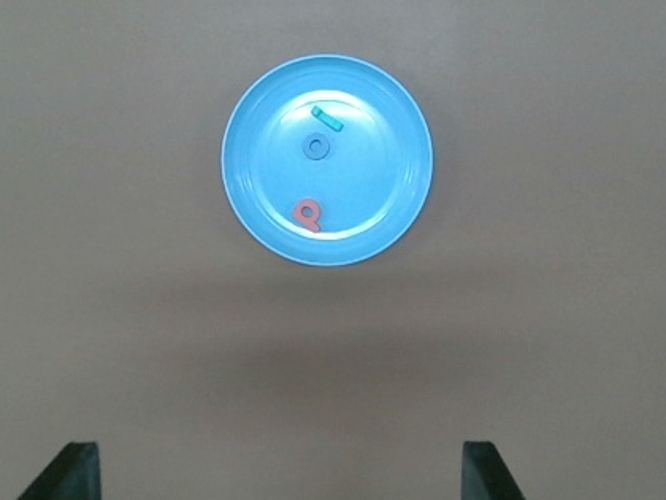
hand move to the blue plate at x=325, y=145: 1 cm to the right, 10 cm up, 43 cm forward
